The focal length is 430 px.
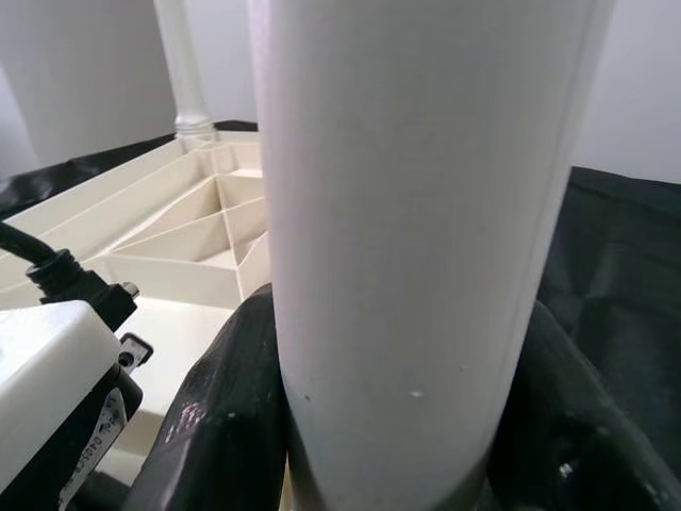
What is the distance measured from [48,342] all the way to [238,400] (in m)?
0.064

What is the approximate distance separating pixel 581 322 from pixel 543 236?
11.03 inches

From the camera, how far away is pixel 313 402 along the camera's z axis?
0.059 m

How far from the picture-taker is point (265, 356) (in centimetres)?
6.0

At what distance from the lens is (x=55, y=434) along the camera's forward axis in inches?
3.75

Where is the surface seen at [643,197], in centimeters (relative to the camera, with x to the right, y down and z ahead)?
(31.1, -5.5, 43.7)

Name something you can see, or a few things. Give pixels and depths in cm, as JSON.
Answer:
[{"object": "tube", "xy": [414, 245], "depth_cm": 5.1}]

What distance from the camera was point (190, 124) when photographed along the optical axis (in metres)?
0.554

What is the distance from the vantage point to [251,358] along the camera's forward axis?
5.9 centimetres

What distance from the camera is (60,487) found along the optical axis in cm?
9.7

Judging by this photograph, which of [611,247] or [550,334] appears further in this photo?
[611,247]

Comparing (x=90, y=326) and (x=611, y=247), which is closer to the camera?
(x=90, y=326)

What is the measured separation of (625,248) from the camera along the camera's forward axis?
0.384 m

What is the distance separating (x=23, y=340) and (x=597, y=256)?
1.335 ft

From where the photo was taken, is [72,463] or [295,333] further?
[72,463]

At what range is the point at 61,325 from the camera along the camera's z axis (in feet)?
0.323

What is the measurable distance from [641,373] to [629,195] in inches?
10.37

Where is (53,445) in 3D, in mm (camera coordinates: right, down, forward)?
(-63, 43, 95)
